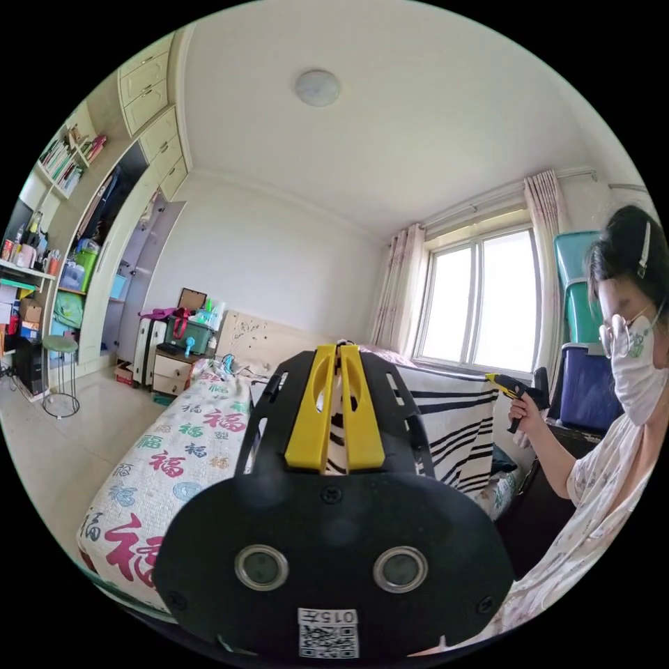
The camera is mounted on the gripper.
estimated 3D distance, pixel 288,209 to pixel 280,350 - 239 centimetres
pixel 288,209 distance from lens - 284 centimetres
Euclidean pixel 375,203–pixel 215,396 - 331 centimetres
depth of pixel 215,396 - 131 centimetres
